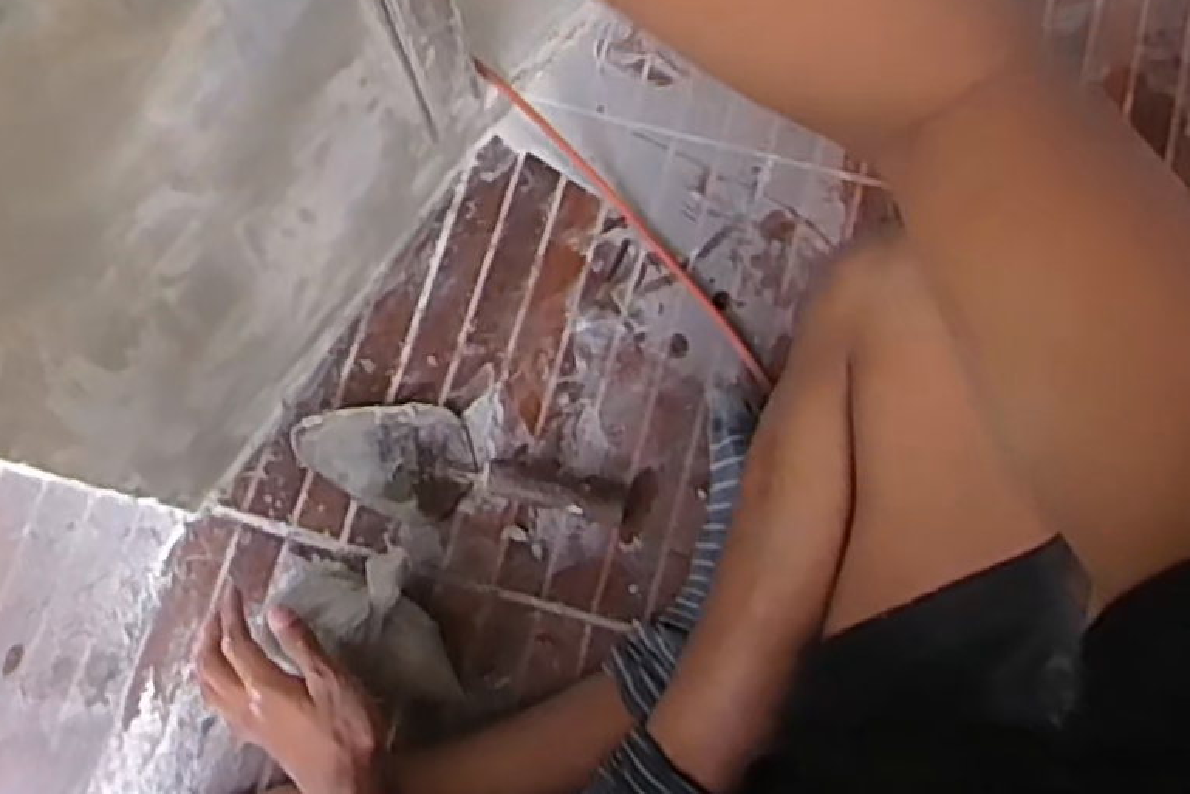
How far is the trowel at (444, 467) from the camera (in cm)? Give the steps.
Endpoints: (291, 449), (655, 484)
Physical span ≈ 28.3 cm
Span in the image = √((655 - 291)² + (484 - 449)²) = 366 px
Focal length ≈ 1020 px
Depth = focal length · physical span / span in the image = 1020 · 28.3 / 366 = 78.9 cm
